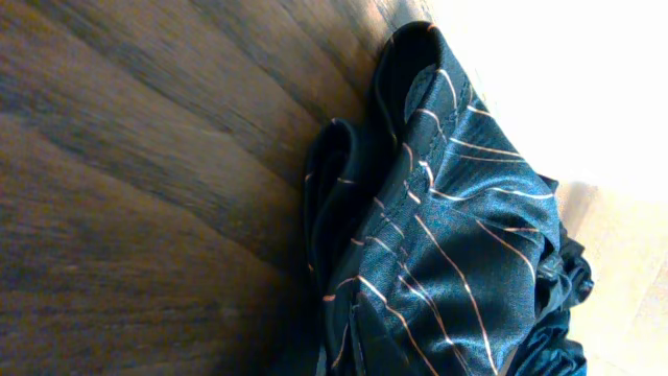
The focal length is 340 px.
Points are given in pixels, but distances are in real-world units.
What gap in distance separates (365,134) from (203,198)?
43 mm

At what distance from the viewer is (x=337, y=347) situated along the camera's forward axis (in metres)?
0.075

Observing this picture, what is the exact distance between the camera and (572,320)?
862mm

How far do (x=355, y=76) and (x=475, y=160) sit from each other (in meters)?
0.069

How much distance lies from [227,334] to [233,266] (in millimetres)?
17

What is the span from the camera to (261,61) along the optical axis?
0.199ft

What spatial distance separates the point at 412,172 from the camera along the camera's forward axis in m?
0.090

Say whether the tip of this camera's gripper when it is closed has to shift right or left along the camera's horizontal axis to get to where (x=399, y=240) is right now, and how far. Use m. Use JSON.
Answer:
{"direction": "right", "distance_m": 0.021}

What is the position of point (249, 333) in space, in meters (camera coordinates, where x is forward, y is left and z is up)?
(0.082, 0.021, -0.035)

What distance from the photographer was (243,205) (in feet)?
0.225

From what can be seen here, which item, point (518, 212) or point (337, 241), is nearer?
point (337, 241)

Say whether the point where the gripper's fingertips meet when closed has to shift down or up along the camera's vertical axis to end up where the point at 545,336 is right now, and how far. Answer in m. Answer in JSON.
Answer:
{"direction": "down", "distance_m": 0.263}

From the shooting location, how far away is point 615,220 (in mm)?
863

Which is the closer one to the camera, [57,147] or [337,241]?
[57,147]

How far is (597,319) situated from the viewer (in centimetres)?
83.5

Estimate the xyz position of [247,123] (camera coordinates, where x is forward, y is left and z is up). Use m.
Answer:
(0.063, 0.017, 0.012)

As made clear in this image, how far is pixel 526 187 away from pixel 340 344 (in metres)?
0.107

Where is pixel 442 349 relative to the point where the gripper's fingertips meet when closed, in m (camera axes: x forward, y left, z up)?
(0.022, -0.037, -0.022)

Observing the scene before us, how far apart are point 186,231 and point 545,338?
0.807 metres

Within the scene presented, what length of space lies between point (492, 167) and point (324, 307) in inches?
3.55

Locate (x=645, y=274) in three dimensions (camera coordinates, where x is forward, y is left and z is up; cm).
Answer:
(80.5, -74.2, -20.6)

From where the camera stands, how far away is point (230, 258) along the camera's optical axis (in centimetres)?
7.0

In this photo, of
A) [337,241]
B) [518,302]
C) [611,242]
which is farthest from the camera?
[611,242]

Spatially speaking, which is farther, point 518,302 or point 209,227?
point 518,302

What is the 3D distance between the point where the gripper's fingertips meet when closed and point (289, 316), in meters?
0.012

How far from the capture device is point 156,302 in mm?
61

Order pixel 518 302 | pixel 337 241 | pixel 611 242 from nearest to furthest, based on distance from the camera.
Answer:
1. pixel 337 241
2. pixel 518 302
3. pixel 611 242
